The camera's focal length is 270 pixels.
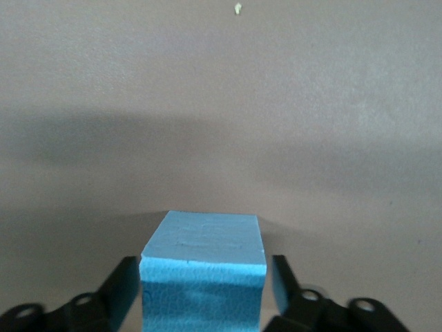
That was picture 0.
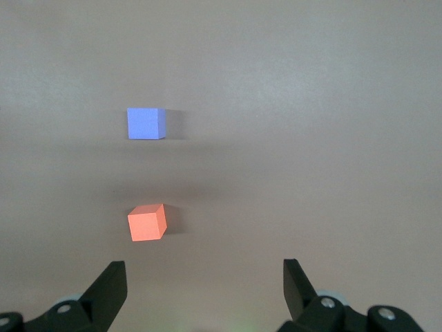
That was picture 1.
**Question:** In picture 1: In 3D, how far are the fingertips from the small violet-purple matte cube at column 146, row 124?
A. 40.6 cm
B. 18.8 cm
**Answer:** A

